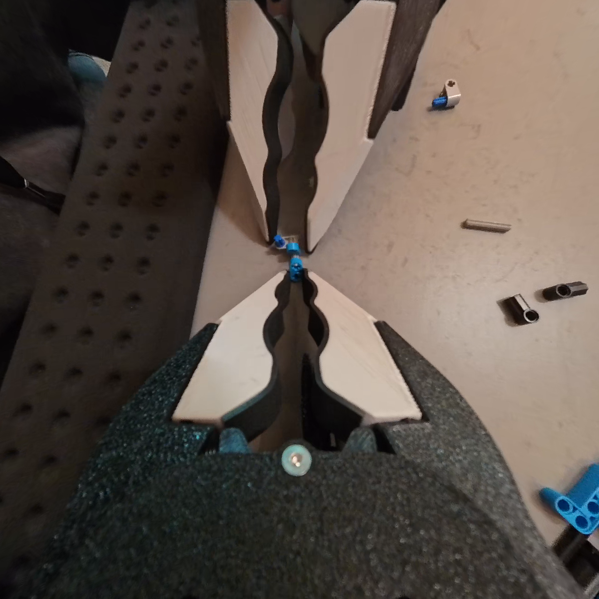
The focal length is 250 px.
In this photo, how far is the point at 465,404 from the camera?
66 mm

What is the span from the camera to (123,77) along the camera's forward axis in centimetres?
18.3

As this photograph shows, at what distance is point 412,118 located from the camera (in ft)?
0.561

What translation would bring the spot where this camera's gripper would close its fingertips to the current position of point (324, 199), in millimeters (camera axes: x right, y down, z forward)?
(14, -35, -25)

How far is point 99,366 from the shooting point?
0.136m

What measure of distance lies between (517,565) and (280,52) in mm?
164

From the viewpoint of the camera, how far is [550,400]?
12.5 centimetres

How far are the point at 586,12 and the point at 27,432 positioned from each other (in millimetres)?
434

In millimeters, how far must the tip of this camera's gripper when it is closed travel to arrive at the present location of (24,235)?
215

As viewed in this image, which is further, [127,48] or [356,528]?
[127,48]

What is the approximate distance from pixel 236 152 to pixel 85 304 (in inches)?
5.49

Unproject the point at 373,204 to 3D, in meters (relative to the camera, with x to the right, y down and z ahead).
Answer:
(0.048, -0.060, 0.161)

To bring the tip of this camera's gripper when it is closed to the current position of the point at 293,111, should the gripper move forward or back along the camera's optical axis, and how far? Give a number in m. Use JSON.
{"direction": "forward", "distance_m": 0.032}

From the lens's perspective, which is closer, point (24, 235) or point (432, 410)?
point (432, 410)

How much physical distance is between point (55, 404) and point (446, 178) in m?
0.260

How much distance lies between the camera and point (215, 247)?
0.167m

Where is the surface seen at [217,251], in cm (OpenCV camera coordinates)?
(-5.4, -3.2, 16.6)

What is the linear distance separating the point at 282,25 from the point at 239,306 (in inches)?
5.12

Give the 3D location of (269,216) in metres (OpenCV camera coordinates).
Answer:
(-0.017, -0.047, 0.143)

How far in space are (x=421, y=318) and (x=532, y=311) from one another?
0.173ft

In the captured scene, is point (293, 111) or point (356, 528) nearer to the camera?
point (356, 528)

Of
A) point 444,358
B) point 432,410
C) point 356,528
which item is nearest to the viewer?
point 356,528

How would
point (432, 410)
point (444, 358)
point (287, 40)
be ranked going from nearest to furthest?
point (432, 410) < point (287, 40) < point (444, 358)

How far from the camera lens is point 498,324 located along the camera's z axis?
136mm

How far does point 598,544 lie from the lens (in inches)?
4.36

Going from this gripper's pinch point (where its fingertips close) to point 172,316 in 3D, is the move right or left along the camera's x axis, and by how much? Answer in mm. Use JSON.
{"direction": "left", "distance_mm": 72}

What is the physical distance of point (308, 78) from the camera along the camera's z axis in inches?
7.43
